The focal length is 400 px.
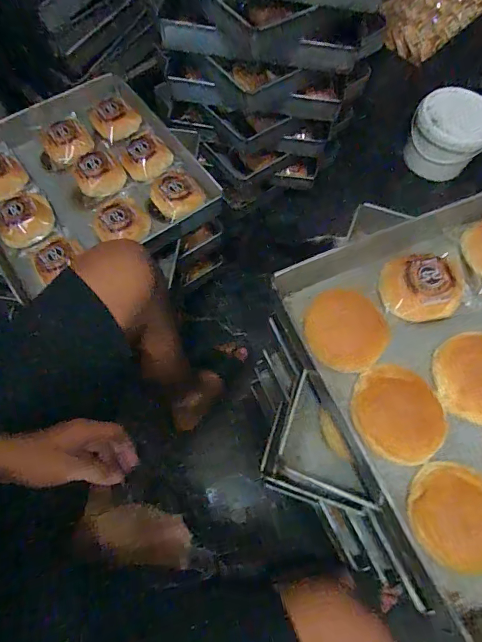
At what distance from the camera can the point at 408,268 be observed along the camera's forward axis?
52.1 cm

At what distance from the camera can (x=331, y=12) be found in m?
0.72

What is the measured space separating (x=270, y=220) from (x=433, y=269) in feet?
2.36

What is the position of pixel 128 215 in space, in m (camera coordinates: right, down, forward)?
(-0.210, -0.197, 0.745)

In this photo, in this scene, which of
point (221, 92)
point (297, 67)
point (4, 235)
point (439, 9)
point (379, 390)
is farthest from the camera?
point (439, 9)

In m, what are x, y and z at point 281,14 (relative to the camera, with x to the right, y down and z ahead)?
(0.073, -0.552, 0.718)

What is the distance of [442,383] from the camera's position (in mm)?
497

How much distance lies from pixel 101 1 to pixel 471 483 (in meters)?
1.06

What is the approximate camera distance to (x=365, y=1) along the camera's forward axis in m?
0.71

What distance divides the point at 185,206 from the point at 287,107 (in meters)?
0.36

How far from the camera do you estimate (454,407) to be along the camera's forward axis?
1.581ft

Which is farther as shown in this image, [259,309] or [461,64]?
[461,64]

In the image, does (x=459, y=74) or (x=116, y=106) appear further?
(x=459, y=74)

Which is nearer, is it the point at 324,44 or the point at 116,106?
the point at 324,44

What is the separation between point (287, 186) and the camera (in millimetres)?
1136

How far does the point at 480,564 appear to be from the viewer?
0.41 m

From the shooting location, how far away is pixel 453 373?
1.617 ft

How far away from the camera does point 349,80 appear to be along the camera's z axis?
2.860ft

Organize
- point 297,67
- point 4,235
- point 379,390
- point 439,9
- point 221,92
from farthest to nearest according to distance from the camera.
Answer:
point 439,9, point 221,92, point 297,67, point 4,235, point 379,390

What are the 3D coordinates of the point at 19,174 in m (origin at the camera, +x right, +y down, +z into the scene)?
(-0.443, -0.294, 0.797)

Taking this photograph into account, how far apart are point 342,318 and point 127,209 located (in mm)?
468

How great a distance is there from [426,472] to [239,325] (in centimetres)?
62.2

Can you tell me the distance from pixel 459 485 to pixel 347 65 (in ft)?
2.62
